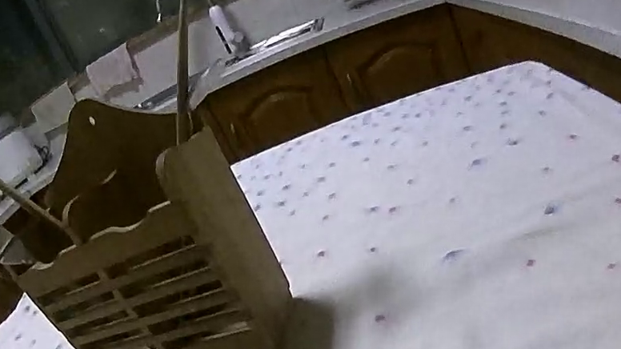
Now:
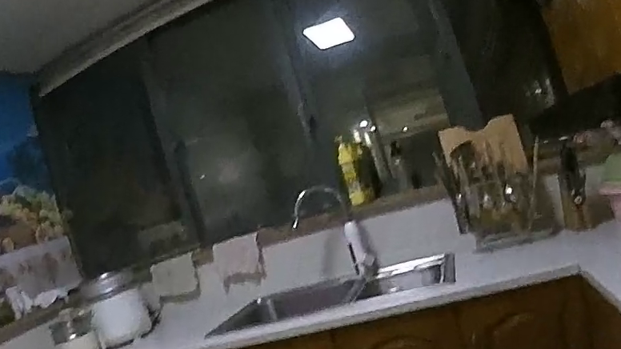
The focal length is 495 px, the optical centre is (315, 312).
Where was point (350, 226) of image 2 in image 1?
[214, 10]
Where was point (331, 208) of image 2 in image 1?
[194, 0]
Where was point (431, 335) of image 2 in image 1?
[306, 83]
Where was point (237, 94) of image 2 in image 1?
out of view
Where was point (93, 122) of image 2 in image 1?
out of view
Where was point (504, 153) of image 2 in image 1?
out of view
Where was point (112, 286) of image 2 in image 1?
out of view
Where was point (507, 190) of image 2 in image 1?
out of view
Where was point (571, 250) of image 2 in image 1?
out of view
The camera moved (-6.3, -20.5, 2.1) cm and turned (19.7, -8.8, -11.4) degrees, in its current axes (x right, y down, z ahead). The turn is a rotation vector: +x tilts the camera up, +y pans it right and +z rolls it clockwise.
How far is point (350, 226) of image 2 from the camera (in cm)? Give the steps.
Match in image 1: (214, 10)
Lens distortion: too large to triangulate
Estimated depth ≈ 172.1 cm
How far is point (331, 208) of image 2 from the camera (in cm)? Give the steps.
Match in image 1: (194, 0)
Lens distortion: too large to triangulate
Estimated depth ≈ 190.9 cm
